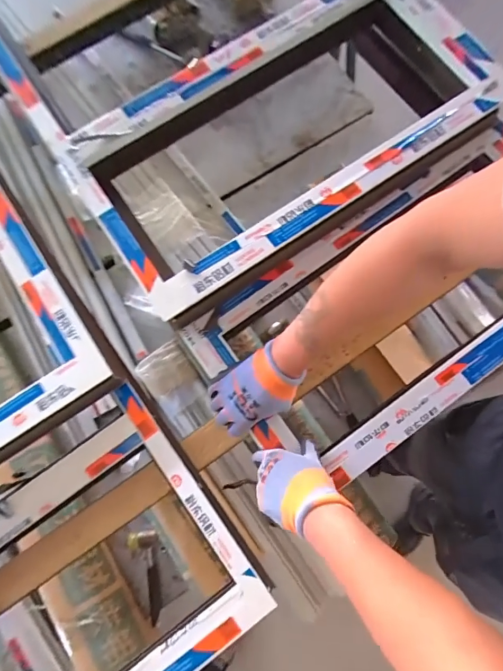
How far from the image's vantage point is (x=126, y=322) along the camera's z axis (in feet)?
2.942

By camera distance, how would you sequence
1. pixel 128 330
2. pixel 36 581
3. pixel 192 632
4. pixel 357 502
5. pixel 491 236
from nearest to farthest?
pixel 491 236, pixel 192 632, pixel 36 581, pixel 357 502, pixel 128 330

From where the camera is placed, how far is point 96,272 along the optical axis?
0.925 meters

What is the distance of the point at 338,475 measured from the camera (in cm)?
53.3

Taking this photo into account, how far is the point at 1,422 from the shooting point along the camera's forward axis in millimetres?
506

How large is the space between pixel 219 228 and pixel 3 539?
0.724m

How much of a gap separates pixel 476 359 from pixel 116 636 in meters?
0.784

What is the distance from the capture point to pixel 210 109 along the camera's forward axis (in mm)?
672

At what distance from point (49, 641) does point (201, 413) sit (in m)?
0.511

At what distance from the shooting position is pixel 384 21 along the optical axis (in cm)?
67.8

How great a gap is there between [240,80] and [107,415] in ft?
2.236

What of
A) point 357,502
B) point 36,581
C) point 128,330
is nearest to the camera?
point 36,581

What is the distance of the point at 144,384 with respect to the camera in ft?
2.613

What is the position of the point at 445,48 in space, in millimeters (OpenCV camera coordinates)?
(301, -442, 617)

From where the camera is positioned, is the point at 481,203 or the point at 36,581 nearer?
the point at 481,203

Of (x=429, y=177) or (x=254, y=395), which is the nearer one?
(x=254, y=395)

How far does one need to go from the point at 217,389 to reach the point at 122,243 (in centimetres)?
25.1

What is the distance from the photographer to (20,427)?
51.0 cm

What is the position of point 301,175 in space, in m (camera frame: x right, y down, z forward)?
(0.127, -0.401, 1.002)

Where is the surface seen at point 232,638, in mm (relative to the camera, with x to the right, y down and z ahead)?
(-25, 396, 488)

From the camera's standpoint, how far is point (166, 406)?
31.12 inches

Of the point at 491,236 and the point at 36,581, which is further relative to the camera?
the point at 36,581

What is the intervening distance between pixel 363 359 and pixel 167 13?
96.3cm
